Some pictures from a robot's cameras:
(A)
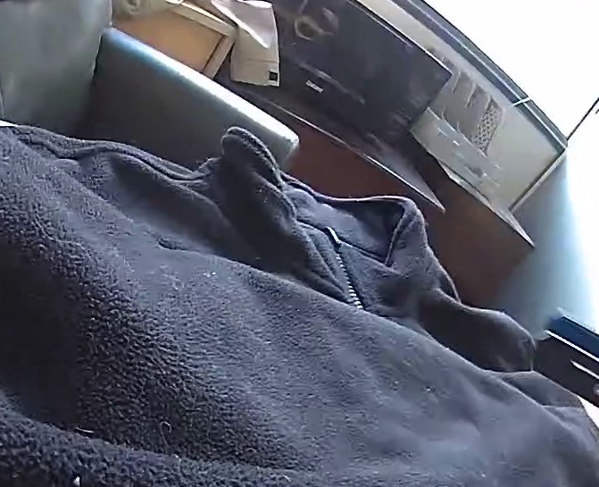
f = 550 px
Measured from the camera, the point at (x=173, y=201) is 28.9 centimeters away.
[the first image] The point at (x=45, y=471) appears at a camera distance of 8.6 centimeters.
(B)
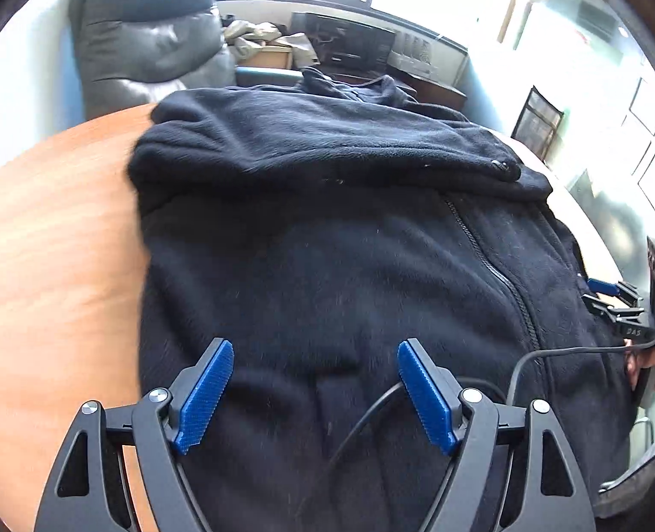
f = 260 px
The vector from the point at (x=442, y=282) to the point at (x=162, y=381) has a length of 18.8 centimeters.
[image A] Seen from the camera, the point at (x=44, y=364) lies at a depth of 13.0 centimeters.
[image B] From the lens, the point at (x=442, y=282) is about 17.5 centimeters away.
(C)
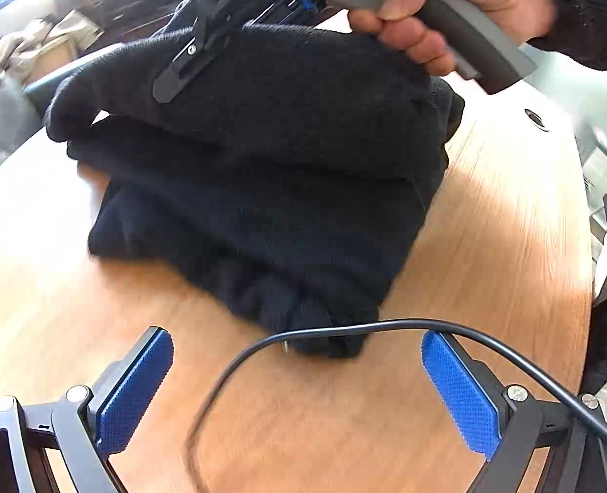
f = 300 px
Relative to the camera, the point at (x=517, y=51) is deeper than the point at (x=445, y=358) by 2.8 centimeters.
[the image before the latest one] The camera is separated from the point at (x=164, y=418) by 5.9 centimeters.
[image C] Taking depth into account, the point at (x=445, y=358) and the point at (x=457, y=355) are 0.6 centimeters apart.
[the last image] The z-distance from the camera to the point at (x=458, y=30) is 12.8 centimeters.
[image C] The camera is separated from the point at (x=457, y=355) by 9.0 centimeters.
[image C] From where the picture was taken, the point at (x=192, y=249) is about 21.5 centimeters away.
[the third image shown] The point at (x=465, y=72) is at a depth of 14.8 centimeters.
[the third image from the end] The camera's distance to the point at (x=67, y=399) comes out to 12.8 centimeters.
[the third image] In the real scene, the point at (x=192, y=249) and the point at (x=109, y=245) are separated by 7.3 centimeters, point to point.
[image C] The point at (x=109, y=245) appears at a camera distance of 20.6 centimeters.
